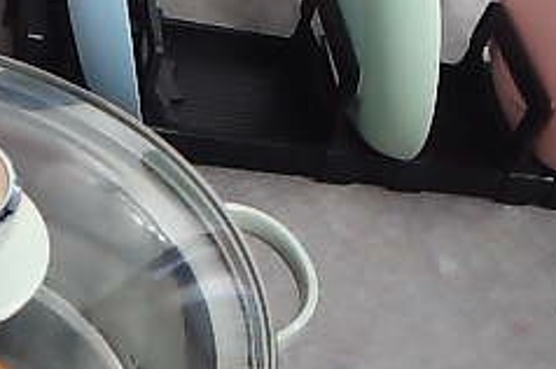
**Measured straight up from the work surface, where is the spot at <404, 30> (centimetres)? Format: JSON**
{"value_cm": 13.3}

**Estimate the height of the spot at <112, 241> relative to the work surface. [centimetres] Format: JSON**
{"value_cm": 9.9}

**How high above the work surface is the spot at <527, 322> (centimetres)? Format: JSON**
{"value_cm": 0.0}

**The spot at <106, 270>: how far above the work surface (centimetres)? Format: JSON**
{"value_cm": 8.5}

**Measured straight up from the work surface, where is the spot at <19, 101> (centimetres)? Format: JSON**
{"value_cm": 13.2}

